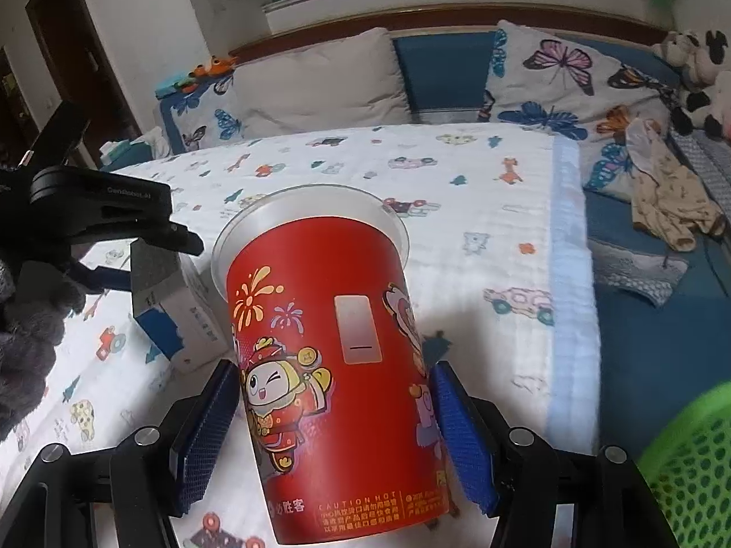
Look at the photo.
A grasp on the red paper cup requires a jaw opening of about 5.9 cm.
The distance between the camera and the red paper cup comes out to 11.0 cm.
